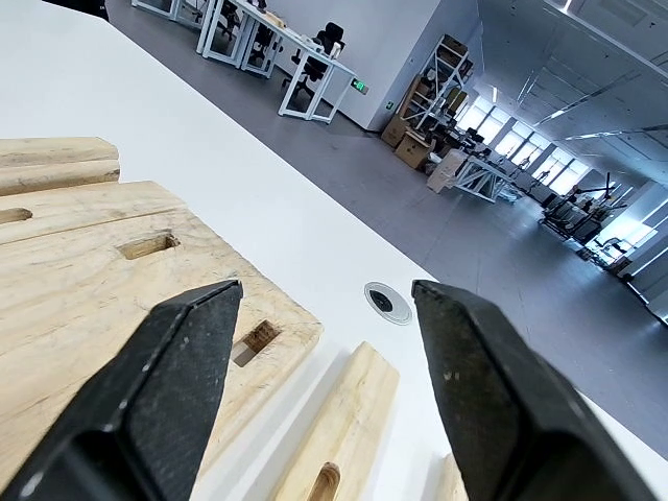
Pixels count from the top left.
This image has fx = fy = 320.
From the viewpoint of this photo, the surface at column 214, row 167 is 36 cm away.
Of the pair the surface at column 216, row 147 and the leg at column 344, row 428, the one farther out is the surface at column 216, row 147.
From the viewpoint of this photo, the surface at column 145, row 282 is 17 cm away.
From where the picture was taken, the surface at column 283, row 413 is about 18 cm away.
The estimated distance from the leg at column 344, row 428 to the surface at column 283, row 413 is 4 cm.
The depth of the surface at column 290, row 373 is 19 cm.
